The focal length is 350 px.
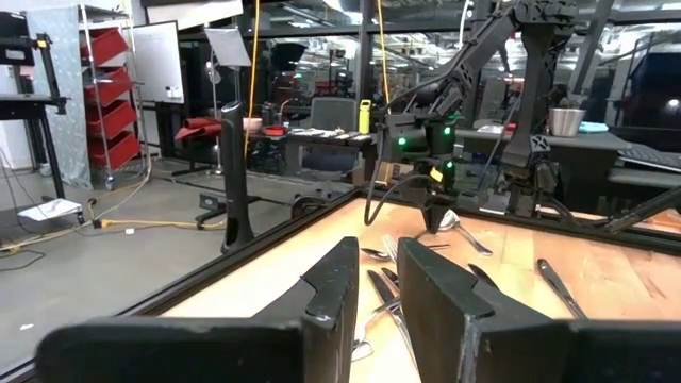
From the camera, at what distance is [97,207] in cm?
311.4

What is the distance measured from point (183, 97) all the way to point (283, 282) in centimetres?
387.0

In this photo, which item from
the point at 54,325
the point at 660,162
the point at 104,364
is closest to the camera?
the point at 104,364

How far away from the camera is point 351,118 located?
303.2cm

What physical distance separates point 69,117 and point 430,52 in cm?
365.7

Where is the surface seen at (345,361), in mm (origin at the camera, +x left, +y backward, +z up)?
(0, -65, -32)

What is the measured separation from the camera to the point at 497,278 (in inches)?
19.53

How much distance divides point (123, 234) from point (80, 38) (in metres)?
2.106

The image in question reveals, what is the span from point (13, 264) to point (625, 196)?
3.099 meters

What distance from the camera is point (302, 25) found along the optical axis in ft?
12.693

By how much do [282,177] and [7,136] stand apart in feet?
8.929

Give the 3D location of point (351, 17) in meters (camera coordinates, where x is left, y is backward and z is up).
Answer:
(-0.087, -3.722, 1.926)

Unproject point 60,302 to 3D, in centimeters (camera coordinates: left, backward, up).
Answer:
(148.3, -178.0, -56.5)

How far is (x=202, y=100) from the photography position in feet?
13.078

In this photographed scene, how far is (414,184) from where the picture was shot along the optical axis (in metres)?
0.579

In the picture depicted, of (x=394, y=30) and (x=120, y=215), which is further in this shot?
(x=394, y=30)

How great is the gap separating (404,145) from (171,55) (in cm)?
390.7

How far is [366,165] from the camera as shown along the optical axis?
2462 mm

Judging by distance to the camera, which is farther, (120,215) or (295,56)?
(295,56)

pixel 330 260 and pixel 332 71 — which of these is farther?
pixel 332 71

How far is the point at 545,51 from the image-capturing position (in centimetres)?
59.7

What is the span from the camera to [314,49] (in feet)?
12.808

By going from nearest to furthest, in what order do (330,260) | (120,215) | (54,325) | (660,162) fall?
1. (330,260)
2. (660,162)
3. (54,325)
4. (120,215)
